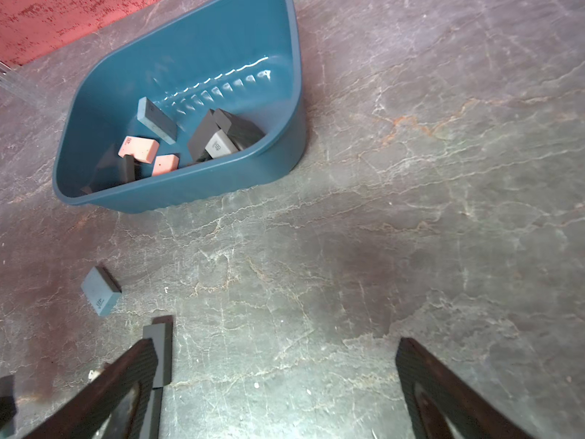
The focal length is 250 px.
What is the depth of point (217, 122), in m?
0.21
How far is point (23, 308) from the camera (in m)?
0.29
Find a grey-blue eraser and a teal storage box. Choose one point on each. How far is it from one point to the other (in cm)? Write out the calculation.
Grey-blue eraser: pixel (100, 288), depth: about 24.6 cm
Teal storage box: pixel (222, 58), depth: about 26.6 cm
Offset in the image plane: about 25.5 cm
Depth offset = 26.6 - 24.6 = 2.0 cm
Total distance = sqrt(offset in the image plane^2 + depth offset^2) = sqrt(25.5^2 + 2.0^2) = 25.6 cm
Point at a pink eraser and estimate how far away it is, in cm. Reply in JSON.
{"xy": [136, 147], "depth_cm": 28.4}
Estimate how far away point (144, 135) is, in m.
0.30
